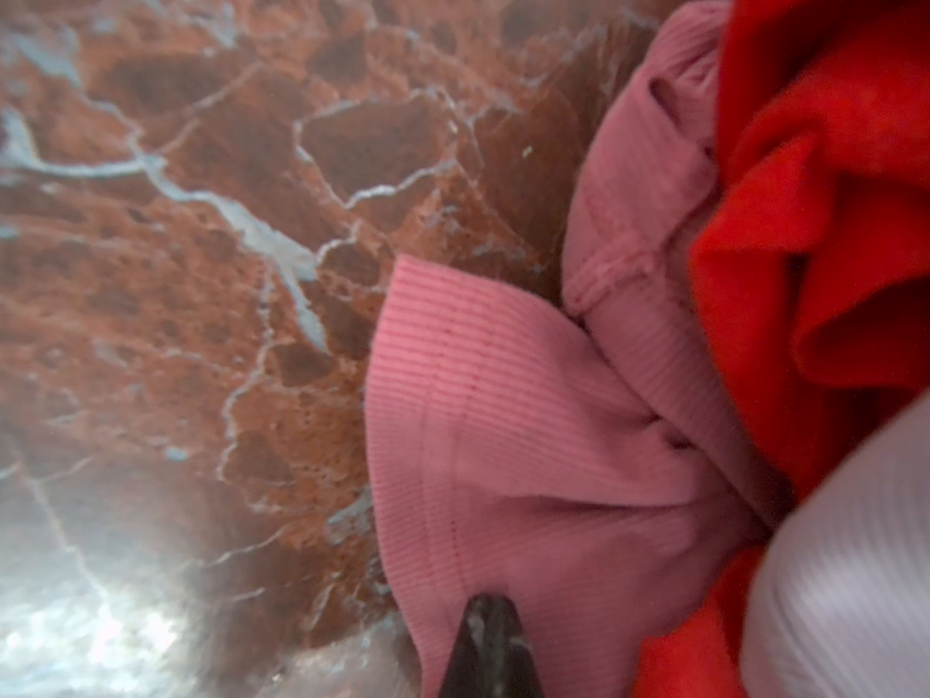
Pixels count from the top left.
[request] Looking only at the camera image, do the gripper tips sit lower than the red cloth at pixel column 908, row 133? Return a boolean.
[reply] True
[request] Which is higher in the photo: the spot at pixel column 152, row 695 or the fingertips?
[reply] The fingertips
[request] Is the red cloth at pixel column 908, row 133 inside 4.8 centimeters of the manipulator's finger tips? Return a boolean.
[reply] False
